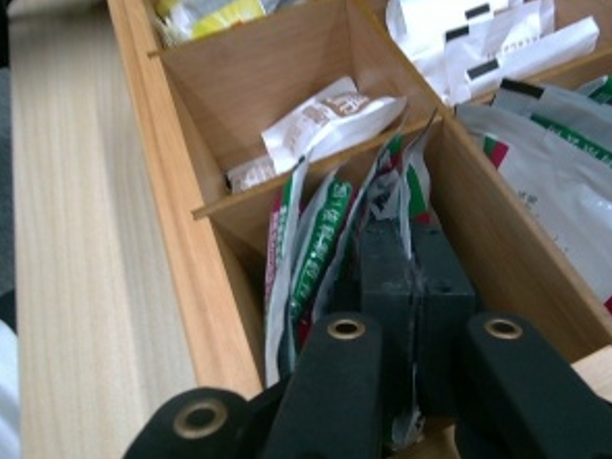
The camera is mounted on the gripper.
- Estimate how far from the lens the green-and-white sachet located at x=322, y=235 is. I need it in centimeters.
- roughly 9.6 centimeters
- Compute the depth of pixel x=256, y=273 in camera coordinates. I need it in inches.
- roughly 5.5 inches
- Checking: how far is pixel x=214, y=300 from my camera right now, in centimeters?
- roughly 10.2 centimeters
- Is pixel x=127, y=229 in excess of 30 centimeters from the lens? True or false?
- false
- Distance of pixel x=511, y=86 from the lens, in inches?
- roughly 4.2 inches
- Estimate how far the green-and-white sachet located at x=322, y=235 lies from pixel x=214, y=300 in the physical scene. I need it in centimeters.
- roughly 2.8 centimeters
